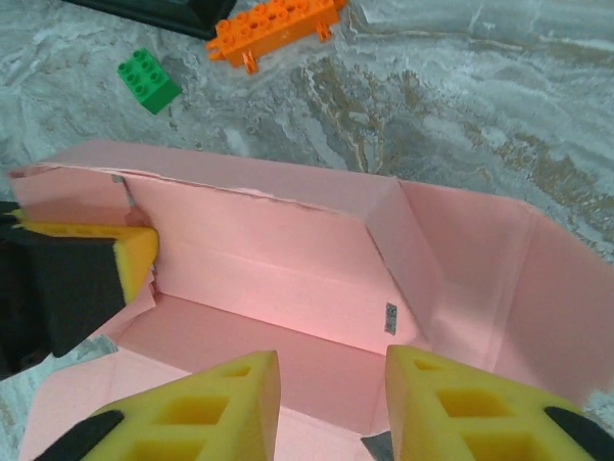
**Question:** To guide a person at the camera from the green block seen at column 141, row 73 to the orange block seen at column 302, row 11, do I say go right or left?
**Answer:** right

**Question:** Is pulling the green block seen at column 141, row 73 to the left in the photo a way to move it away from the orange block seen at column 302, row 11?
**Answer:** yes

